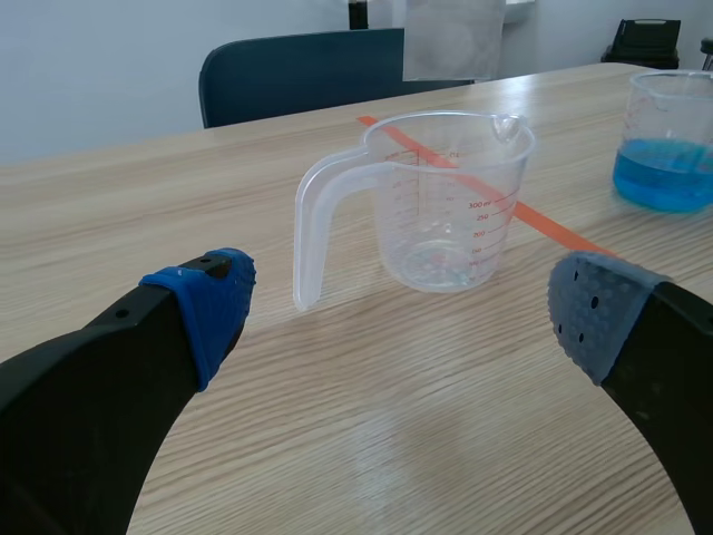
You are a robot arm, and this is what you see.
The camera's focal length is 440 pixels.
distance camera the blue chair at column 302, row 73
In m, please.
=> ~0.665m
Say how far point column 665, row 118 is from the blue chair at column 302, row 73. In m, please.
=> ~0.513m
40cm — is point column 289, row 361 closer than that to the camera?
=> Yes
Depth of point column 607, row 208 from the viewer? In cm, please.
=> ~34.7cm
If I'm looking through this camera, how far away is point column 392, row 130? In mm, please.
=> ~262mm
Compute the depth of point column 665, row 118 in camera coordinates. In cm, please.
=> ~30.1cm
